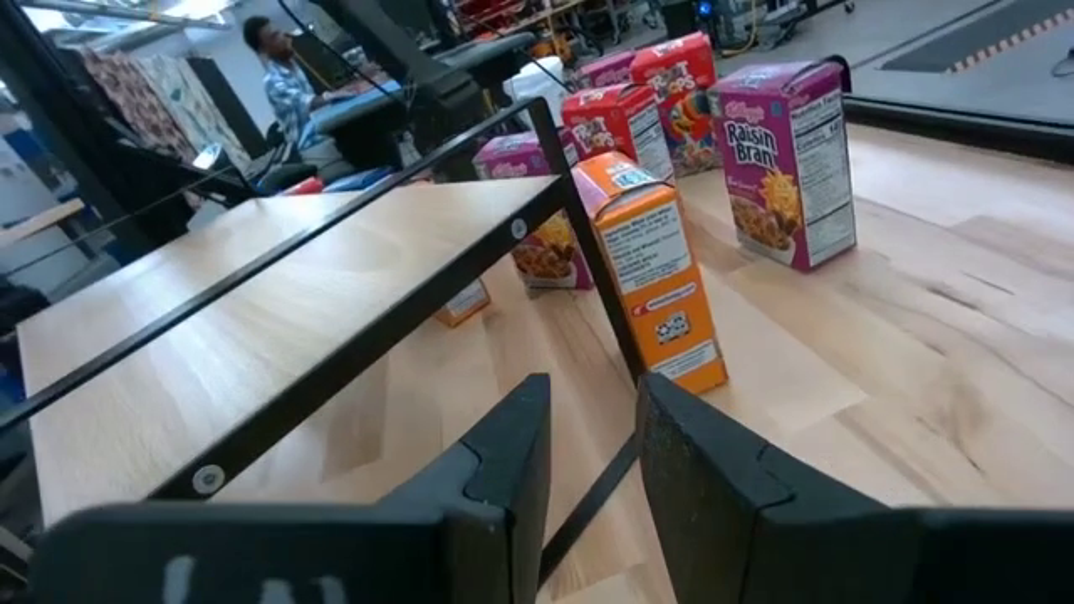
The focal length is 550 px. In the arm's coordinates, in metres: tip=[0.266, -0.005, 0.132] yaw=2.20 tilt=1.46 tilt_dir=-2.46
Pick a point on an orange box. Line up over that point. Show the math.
Orange box: pixel (631, 202)
Going straight down, the gripper lands: below the picture
Gap right in the picture ≈ 0.024 m
Gap up in the picture ≈ 0.155 m
Picture right, in the arm's axes = (cos(yaw), sin(yaw)) = (cos(2.20), sin(2.20)) = (-0.589, 0.808)
Picture up, in the arm's axes = (-sin(yaw), cos(yaw)) = (-0.808, -0.589)
Move = gap right × picture right + gap up × picture up = 0.024 × (-0.589, 0.808) + 0.155 × (-0.808, -0.589) = (-0.139, -0.072) m
Target = tip + move = (0.266, -0.005) + (-0.139, -0.072) = (0.127, -0.077) m
Length of the move = √((-0.139)² + (-0.072)²) = 0.157 m
Lined up to begin with (within 0.02 m)? 0.157 ≥ 0.02, so no
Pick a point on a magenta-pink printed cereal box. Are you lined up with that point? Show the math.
Magenta-pink printed cereal box: pixel (781, 136)
Going straight down, the gripper lands: below the picture
Gap right in the picture ≈ 0.121 m
Gap up in the picture ≈ 0.245 m
Picture right, in the arm's axes = (cos(yaw), sin(yaw)) = (cos(2.20), sin(2.20)) = (-0.589, 0.808)
Picture up, in the arm's axes = (-sin(yaw), cos(yaw)) = (-0.808, -0.589)
Move = gap right × picture right + gap up × picture up = 0.121 × (-0.589, 0.808) + 0.245 × (-0.808, -0.589) = (-0.269, -0.047) m
Target = tip + move = (0.266, -0.005) + (-0.269, -0.047) = (-0.003, -0.052) m
Length of the move = √((-0.269)² + (-0.047)²) = 0.273 m
Lined up (within 0.02 m)? 0.273 ≥ 0.02, so no
